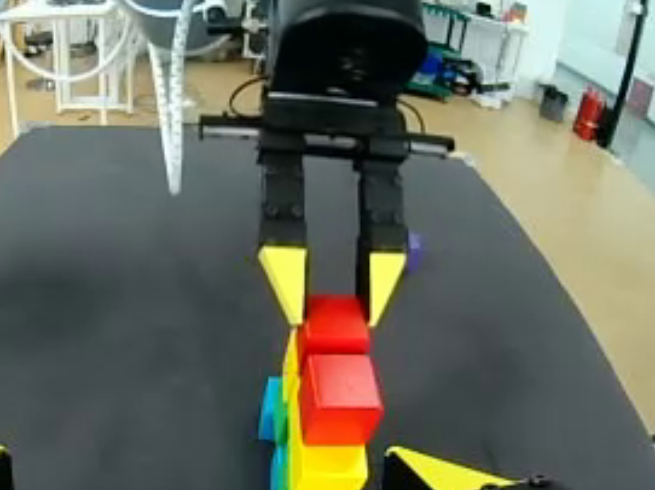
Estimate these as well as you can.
Looking at the point at x=578, y=276 and the point at x=617, y=30, what sits nearer the lens is the point at x=578, y=276.
The distance from the camera to the point at x=245, y=259 is 47.4 cm.
In terms of distance to the camera, between the point at x=566, y=438 and the point at x=644, y=298 the larger belongs to the point at x=644, y=298.
In camera coordinates, the point at x=238, y=442 has a depth of 30.7 cm.
